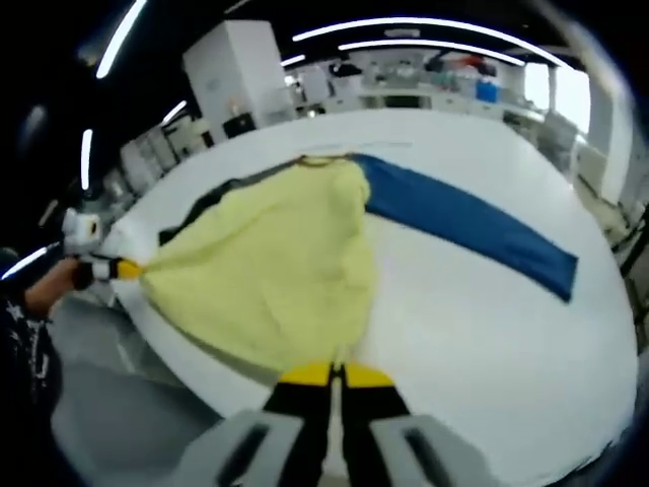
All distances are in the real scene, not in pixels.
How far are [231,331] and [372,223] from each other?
0.203 metres

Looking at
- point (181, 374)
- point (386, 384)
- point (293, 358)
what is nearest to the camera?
point (386, 384)

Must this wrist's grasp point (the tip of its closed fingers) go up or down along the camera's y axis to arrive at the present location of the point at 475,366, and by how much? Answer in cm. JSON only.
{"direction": "down", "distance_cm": 2.7}

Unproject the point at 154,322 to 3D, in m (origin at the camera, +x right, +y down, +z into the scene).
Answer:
(-0.269, 0.088, 0.228)

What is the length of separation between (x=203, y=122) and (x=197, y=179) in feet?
9.726

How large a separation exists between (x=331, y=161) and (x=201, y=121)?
3511mm

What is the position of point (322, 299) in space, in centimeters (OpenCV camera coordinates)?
(-0.9, 3.1, 17.8)

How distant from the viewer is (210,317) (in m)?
0.190

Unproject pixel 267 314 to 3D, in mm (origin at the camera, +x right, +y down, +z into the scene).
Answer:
(-58, 45, 178)

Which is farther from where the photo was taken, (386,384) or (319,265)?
(319,265)

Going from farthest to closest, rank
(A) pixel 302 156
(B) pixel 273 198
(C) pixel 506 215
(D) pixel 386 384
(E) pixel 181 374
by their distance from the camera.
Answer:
(A) pixel 302 156
(B) pixel 273 198
(C) pixel 506 215
(E) pixel 181 374
(D) pixel 386 384

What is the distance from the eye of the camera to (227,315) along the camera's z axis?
7.32 inches

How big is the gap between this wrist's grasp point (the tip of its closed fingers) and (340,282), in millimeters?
71

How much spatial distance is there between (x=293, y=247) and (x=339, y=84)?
253.6 cm

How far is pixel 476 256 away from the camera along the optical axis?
19.6 cm

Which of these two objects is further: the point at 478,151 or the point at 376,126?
the point at 376,126

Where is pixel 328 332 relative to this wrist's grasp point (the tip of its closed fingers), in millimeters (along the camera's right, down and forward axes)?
(-15, -4, 27)

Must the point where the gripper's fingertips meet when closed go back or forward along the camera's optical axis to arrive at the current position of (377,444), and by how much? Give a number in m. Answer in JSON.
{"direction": "back", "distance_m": 0.080}

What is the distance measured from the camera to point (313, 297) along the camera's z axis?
182 mm

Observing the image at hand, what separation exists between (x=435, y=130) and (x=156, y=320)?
80.9 centimetres

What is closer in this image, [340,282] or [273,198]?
[340,282]

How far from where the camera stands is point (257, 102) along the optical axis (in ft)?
6.810

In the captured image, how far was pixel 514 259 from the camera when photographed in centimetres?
17.7

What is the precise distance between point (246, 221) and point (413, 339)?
0.934ft

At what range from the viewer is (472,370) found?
126 millimetres

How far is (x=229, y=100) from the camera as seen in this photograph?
196.5 centimetres

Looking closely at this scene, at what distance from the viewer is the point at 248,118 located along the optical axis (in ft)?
6.963
